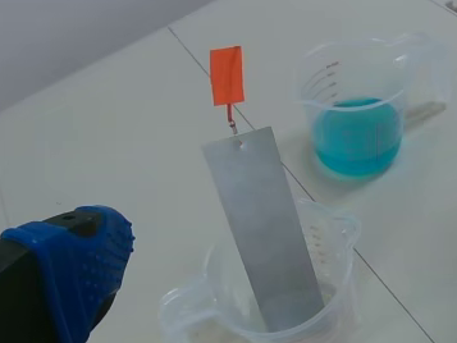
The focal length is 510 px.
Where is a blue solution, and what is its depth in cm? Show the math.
Location: (355, 141)
Edge pixels: (316, 146), (401, 136)
Span in pixels = √((401 - 316)² + (146 - 136)²) = 86 px
Physical span ≈ 7.3 cm
Depth = focal length · physical span / span in pixels = 510 · 7.3 / 86 = 43.3 cm
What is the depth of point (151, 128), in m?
0.543
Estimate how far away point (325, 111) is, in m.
0.404
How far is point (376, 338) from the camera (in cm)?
35.9
